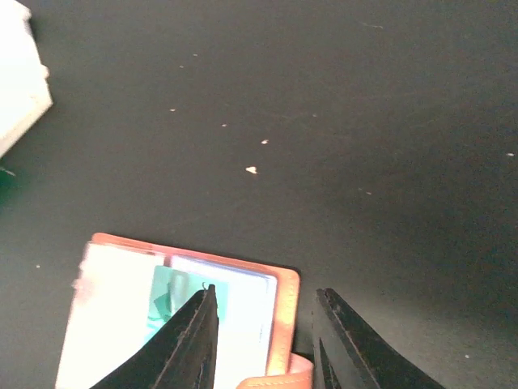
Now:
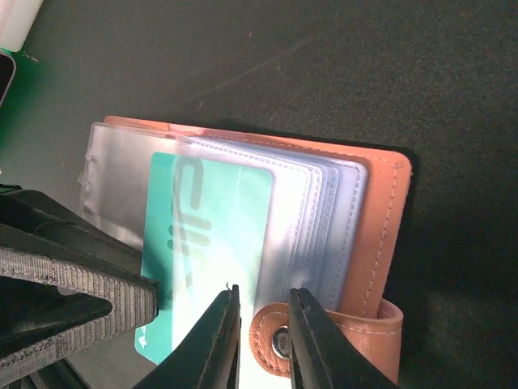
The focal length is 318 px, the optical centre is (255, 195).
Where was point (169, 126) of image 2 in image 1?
[151, 246]
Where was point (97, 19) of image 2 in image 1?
[83, 157]
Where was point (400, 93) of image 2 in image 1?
[291, 239]
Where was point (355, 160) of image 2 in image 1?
[271, 275]
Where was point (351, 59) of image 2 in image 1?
[266, 217]
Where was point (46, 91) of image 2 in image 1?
[22, 202]
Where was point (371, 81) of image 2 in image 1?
[277, 231]
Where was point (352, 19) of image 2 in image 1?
[265, 196]
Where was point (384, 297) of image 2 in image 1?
[291, 353]
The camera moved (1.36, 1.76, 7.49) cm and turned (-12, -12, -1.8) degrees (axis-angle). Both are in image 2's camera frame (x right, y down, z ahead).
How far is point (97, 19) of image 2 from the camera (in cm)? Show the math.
Match in image 1: (83, 157)
Lens distortion: small
With the camera's turn undone = (83, 157) rotated by (12, 12, 1.8) degrees = (158, 89)
Shift in y = 89 − 19 = 70 px
Pixels from centre = 89 − 195 = -106 px
Depth = (focal length × move down − pixels from centre × move ahead) ÷ shift = (318 × 1.76 − (-106) × 7.49) ÷ 70 = (559.68 − (-793.94)) ÷ 70 = 1353.62 ÷ 70 = 19.3 cm
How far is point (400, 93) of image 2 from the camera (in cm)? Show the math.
Match in image 1: (291, 239)
Lens distortion: small
With the camera's turn undone = (291, 239) rotated by (12, 12, 1.8) degrees = (360, 175)
Shift in y = 175 − 93 = 82 px
Pixels from centre = 175 − 195 = -20 px
Depth = (focal length × move down − pixels from centre × move ahead) ÷ shift = (318 × 1.76 − (-20) × 7.49) ÷ 82 = (559.68 − (-149.8)) ÷ 82 = 709.48 ÷ 82 = 8.7 cm
